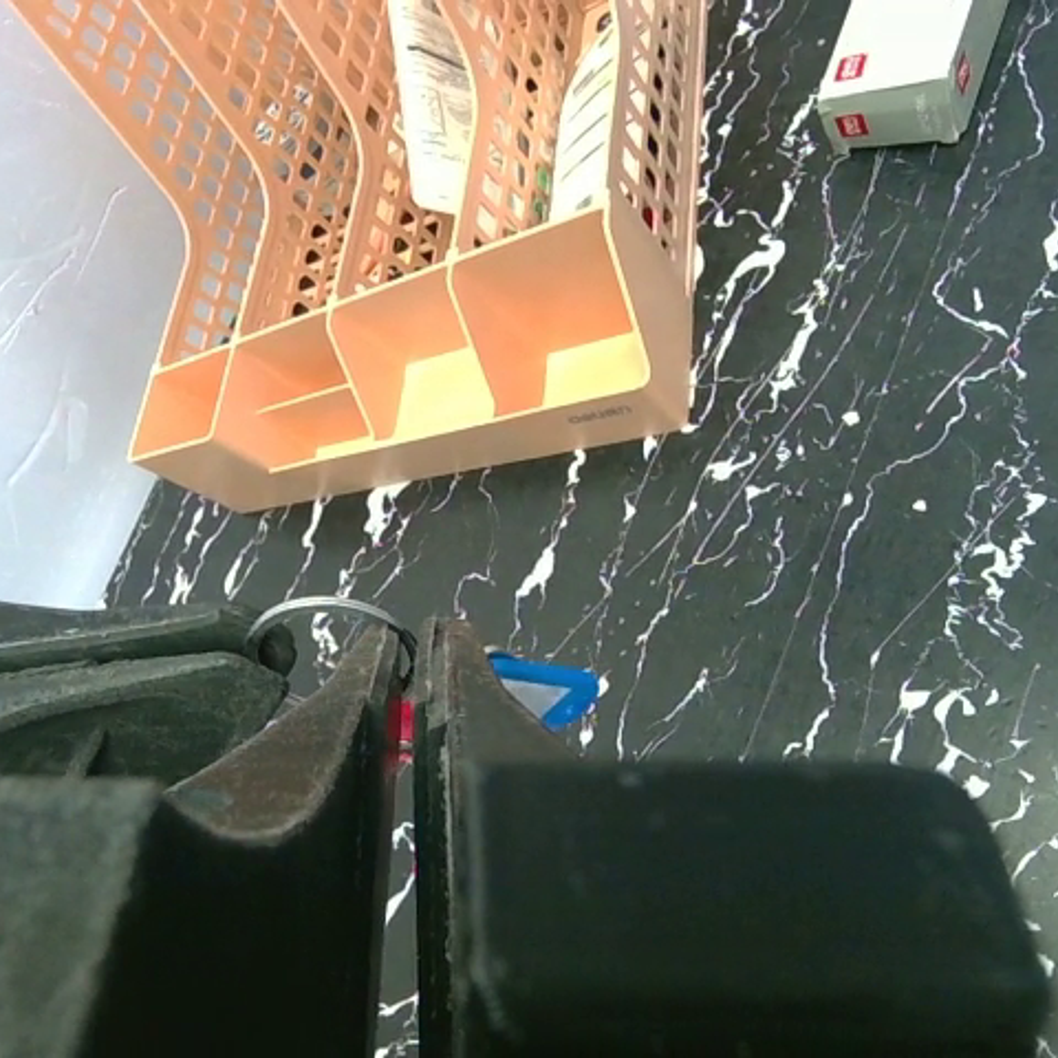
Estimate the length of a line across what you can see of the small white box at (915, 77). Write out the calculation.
Real size: about 6.3 cm
Edges: (825, 77), (981, 77)
Size in the image = 981 - 825 = 156 px
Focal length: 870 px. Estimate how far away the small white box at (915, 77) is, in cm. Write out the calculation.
Distance = focal length * real size / size in the image = 870 * 6.3 / 156 = 35.1 cm
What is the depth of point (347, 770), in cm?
8.3
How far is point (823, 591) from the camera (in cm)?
33.7
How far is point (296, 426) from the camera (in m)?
0.515
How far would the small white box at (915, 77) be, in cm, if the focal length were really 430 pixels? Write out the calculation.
Distance = focal length * real size / size in the image = 430 * 6.3 / 156 = 17.4 cm
